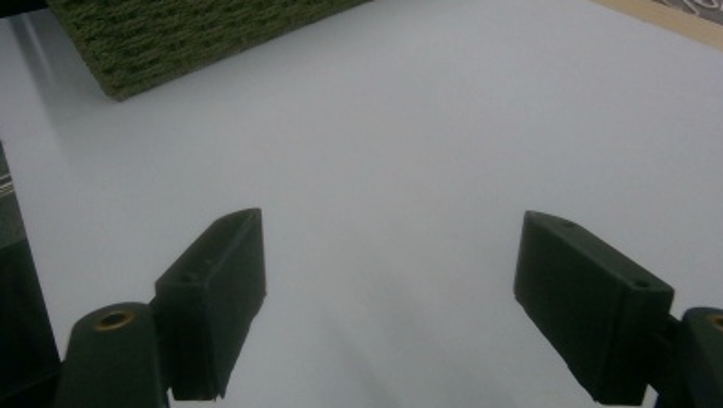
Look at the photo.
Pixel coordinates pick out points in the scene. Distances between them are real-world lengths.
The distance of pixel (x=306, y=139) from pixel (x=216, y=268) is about 8.3 in.
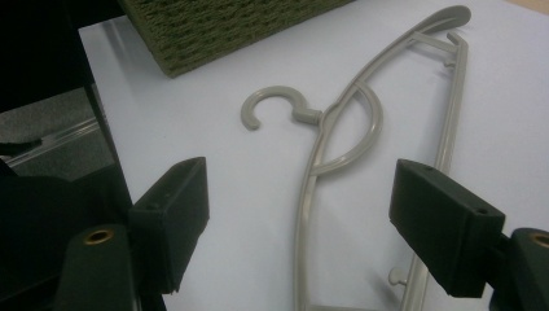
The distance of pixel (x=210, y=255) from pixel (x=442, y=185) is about 6.5 in.
